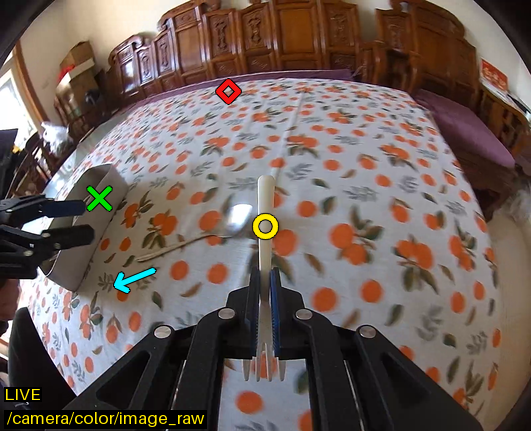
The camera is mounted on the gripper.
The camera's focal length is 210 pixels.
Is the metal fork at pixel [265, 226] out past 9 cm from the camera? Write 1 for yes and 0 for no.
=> 1
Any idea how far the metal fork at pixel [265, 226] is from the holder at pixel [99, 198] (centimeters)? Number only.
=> 26.2
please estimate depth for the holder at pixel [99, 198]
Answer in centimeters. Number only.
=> 22.7
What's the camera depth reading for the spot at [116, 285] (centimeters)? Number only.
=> 18.3
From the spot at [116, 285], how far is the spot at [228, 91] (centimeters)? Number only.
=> 54.6
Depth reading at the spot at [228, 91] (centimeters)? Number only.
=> 50.1
